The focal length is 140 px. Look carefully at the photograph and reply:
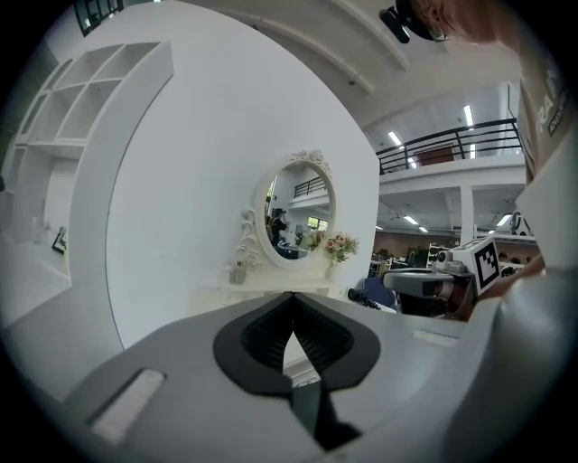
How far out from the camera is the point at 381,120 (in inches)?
127.91

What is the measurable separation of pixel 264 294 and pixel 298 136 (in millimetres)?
893

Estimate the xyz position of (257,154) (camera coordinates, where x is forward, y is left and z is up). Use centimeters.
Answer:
(65.3, 17.4, 40.0)

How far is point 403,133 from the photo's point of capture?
11.032 feet

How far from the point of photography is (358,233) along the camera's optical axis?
1.057m

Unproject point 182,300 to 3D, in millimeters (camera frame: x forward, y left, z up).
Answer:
(526, 535, -349)

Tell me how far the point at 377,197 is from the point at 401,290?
1.325m

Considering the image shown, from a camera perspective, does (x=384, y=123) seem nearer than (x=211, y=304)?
No

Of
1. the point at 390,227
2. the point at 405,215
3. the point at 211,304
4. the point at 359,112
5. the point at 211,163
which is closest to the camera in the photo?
the point at 211,304

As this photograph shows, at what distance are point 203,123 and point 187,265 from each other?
70.9 cm

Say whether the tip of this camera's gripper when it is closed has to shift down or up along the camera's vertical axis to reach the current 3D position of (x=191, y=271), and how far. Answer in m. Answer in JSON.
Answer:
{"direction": "down", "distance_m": 0.144}

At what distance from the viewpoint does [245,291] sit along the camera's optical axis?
20.06 inches

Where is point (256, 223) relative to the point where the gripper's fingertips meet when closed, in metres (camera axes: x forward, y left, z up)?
(0.516, 0.167, 0.083)

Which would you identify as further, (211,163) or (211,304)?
(211,163)

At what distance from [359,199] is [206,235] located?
3.640ft

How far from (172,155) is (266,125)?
51.8 centimetres

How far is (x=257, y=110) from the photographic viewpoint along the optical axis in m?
0.622

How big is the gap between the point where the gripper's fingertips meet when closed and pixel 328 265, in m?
0.793

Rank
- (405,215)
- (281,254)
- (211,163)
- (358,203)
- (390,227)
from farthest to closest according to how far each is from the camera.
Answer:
1. (390,227)
2. (405,215)
3. (358,203)
4. (281,254)
5. (211,163)

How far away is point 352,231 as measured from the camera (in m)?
1.011

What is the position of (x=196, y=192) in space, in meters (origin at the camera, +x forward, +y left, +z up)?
(0.543, 0.435, 0.175)

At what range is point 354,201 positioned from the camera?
1008mm

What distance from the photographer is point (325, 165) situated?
0.770m

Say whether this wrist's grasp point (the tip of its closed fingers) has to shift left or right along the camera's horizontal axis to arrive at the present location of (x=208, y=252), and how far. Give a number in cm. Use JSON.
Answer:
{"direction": "left", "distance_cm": 40.2}

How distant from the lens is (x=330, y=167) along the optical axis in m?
0.794

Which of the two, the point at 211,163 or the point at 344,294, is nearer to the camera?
the point at 211,163

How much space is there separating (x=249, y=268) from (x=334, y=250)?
468mm
